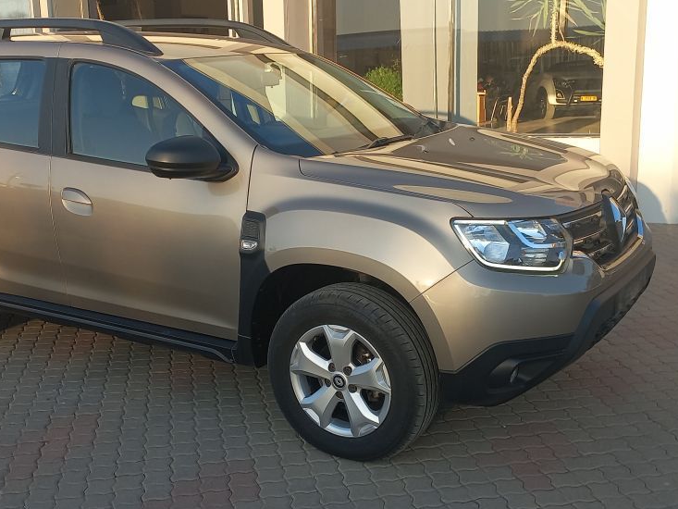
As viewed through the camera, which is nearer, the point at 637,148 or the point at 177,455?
the point at 177,455

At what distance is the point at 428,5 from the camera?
376 inches

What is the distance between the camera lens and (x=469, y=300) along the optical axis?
3.21 metres

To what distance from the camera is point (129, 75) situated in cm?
405

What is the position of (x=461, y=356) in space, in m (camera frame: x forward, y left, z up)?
(3.28, -0.48, -0.40)

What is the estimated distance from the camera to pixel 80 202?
160 inches

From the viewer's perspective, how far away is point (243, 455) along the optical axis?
376 centimetres

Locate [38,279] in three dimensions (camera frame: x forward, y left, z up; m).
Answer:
(4.39, 1.59, -0.13)

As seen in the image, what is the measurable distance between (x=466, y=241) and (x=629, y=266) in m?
0.92

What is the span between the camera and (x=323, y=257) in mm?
3461

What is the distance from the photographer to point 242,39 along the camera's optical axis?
16.5 ft

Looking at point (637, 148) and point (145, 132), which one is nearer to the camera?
point (145, 132)

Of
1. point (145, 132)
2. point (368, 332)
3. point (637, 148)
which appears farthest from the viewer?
point (637, 148)

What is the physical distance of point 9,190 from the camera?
4.31 meters

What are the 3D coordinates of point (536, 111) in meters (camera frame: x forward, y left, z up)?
(9.34, -2.21, 1.60)

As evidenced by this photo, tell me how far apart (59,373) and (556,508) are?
2896mm

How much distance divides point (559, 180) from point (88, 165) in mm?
2237

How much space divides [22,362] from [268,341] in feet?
6.27

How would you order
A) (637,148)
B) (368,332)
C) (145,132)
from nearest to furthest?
(368,332)
(145,132)
(637,148)

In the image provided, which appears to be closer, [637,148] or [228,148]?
[228,148]

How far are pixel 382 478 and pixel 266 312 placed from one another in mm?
904

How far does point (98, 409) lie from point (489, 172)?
231 centimetres

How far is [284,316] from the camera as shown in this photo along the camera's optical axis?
360cm
